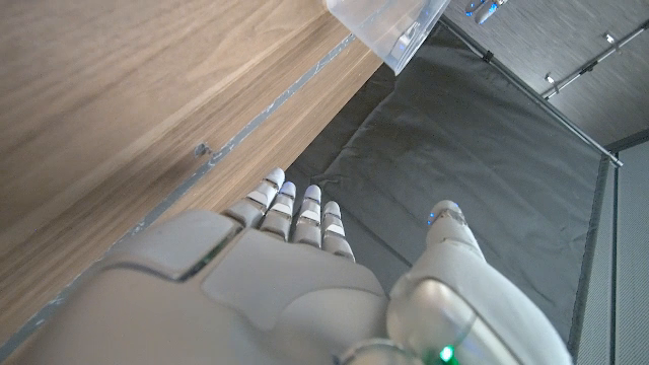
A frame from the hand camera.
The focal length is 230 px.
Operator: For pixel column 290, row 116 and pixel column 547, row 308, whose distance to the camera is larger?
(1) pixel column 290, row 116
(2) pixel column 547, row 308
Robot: (2)
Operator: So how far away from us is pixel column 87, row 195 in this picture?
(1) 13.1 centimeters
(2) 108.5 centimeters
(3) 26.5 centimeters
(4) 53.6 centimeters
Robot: (1)
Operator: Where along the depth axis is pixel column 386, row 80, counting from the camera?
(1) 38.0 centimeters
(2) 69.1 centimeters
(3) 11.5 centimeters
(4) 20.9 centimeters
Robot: (2)
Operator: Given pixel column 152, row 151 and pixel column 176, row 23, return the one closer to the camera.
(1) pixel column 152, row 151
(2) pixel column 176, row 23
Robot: (2)
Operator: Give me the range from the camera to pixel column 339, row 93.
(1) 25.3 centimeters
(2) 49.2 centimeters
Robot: (2)
